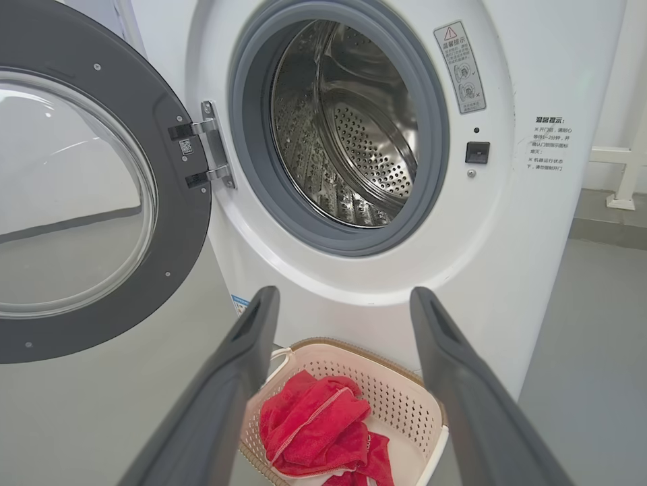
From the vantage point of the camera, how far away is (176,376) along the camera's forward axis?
27.64 inches

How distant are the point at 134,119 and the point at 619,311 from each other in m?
0.988

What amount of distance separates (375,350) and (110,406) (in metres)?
0.542

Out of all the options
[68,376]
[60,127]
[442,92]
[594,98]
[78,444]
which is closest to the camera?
[594,98]

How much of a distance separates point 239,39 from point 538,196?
0.385 m

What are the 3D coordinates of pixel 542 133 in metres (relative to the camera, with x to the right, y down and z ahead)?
(0.185, -0.092, 0.269)

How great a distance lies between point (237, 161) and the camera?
1.707 ft

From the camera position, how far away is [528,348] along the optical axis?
369 mm

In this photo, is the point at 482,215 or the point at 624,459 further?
the point at 624,459

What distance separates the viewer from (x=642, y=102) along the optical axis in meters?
0.771

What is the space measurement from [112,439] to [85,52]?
2.023 feet

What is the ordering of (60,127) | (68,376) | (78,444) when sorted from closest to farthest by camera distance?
(60,127) < (78,444) < (68,376)

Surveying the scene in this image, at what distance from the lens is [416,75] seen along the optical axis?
1.036 ft

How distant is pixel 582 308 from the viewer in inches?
28.02

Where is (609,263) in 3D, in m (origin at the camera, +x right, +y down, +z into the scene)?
(0.764, 0.055, 0.838)

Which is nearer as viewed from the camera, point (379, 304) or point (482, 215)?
point (482, 215)

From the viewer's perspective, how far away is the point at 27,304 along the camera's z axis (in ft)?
1.362

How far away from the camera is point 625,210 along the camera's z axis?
2.882 feet

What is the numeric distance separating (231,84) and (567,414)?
0.727 meters

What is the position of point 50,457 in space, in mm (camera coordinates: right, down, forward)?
(-477, 376, 563)

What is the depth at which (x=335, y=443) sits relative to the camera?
1.388ft

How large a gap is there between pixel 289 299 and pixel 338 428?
0.775ft

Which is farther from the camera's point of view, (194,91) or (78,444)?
(78,444)
